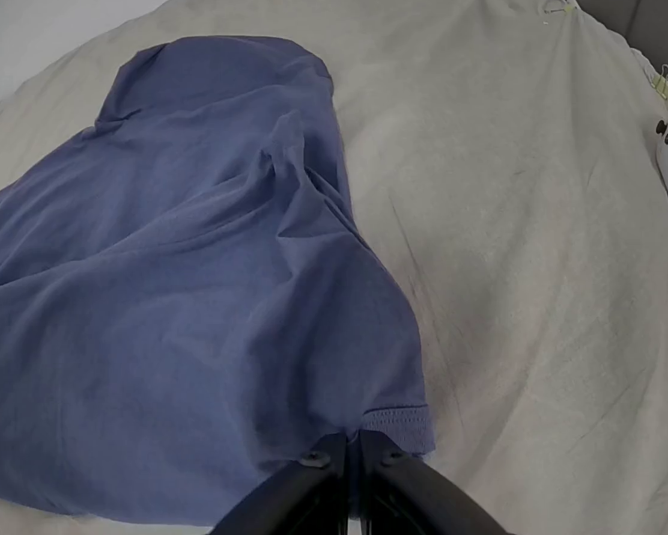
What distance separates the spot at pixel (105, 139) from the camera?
about 9.6 inches

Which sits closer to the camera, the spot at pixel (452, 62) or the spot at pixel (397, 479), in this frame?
the spot at pixel (397, 479)

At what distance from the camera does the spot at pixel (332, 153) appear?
about 7.8 inches

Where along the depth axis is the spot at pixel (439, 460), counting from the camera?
about 4.8 inches

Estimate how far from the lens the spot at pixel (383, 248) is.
about 6.9 inches

